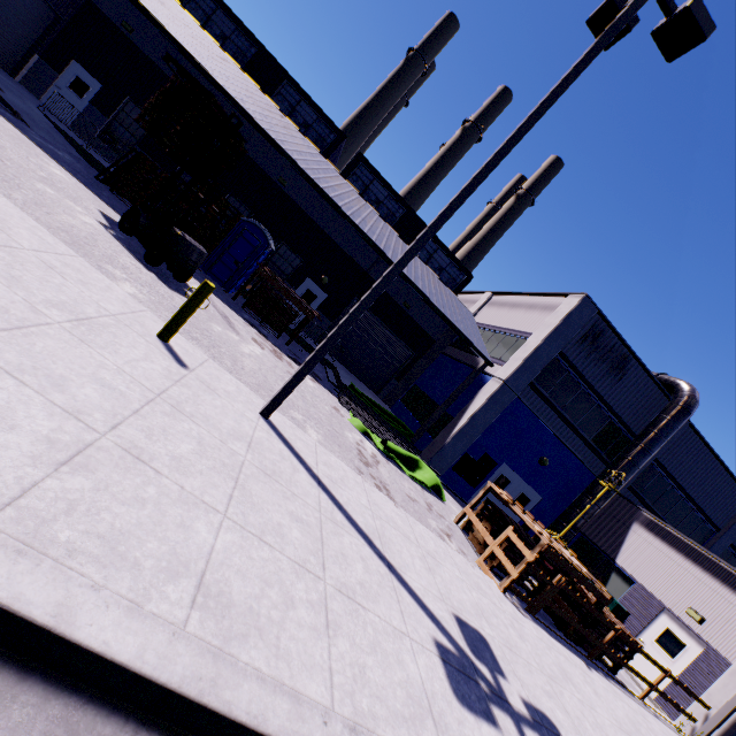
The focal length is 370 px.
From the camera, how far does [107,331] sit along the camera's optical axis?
4793 mm

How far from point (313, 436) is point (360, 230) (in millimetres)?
9743

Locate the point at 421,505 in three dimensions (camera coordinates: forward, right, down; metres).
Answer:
(10.43, 1.52, 3.89)

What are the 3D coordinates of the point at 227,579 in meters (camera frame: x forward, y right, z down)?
(2.97, -1.14, 1.70)

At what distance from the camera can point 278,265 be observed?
20.5 m

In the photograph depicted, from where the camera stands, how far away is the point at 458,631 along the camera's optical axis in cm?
530

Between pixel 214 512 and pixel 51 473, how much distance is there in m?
1.36

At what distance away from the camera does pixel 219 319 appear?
10484mm

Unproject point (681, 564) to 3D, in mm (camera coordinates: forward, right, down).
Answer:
(13883, 11822, 7397)

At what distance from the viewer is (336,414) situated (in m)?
11.8

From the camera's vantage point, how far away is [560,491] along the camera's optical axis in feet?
58.1

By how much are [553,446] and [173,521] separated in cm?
1757

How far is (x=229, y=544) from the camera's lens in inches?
130

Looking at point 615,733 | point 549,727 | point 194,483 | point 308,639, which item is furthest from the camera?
point 615,733

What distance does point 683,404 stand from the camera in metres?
16.5

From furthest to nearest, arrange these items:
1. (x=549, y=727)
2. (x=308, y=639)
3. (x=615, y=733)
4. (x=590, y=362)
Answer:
(x=590, y=362), (x=615, y=733), (x=549, y=727), (x=308, y=639)

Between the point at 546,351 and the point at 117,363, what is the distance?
1564 centimetres

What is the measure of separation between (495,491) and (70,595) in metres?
11.8

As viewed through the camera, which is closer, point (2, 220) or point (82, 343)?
point (82, 343)

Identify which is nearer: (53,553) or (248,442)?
(53,553)

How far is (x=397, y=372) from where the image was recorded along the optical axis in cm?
2277

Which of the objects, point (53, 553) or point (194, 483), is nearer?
point (53, 553)

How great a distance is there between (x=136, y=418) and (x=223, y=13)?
1041 inches
